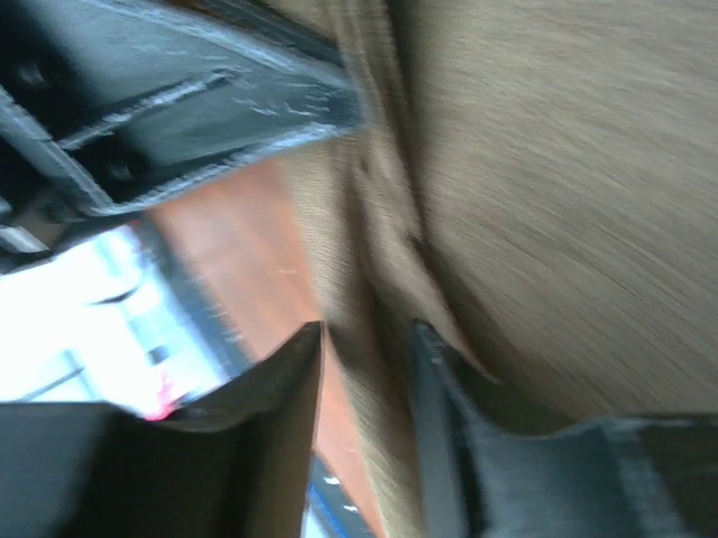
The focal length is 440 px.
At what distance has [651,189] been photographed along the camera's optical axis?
3.20 inches

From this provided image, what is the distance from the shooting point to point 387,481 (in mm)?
157

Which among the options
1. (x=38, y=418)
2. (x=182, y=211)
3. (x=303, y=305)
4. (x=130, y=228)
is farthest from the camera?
(x=130, y=228)

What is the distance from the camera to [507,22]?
0.087m

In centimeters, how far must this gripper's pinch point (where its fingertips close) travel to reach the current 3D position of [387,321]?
1.1

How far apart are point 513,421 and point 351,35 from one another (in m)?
0.095

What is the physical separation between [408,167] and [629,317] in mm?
67

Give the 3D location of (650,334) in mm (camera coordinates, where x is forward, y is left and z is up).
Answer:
(94, -60, -13)

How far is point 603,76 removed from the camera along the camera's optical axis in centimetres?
7.9

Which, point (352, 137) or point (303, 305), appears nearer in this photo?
point (352, 137)

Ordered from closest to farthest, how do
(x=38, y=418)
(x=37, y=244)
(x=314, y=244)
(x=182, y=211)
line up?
1. (x=38, y=418)
2. (x=37, y=244)
3. (x=314, y=244)
4. (x=182, y=211)

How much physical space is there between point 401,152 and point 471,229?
29 mm

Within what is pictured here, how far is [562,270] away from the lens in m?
0.103

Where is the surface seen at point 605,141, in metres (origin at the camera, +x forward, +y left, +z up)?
(0.084, -0.045, 0.026)

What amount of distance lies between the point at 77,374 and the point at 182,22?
2365 mm

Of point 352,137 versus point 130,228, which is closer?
point 352,137

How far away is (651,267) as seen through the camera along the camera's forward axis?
0.287 feet

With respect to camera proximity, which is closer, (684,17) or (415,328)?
(684,17)

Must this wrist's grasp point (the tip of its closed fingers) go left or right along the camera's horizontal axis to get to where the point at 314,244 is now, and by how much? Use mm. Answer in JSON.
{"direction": "left", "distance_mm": 19}

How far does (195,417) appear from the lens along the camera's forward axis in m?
0.067

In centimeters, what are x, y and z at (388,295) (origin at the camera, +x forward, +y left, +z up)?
(15.3, -0.7, -0.7)

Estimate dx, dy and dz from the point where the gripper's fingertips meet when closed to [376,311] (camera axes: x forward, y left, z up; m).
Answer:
(0.009, -0.004, 0.005)

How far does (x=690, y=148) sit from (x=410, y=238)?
0.076 meters

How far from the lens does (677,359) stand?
0.300 feet

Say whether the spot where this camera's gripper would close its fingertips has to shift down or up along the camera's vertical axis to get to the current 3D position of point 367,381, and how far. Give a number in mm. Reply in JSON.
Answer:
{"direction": "down", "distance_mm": 20}

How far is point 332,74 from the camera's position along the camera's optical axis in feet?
0.354
